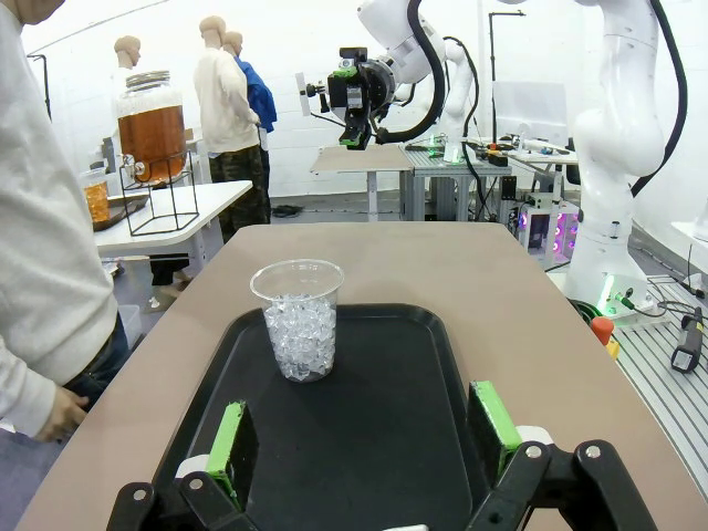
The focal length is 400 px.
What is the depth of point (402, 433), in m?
0.342
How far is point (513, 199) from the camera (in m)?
2.434
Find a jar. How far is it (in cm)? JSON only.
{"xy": [152, 127], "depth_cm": 74.4}
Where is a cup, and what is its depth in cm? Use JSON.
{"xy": [300, 332], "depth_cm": 37.7}
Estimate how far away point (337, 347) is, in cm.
46.1
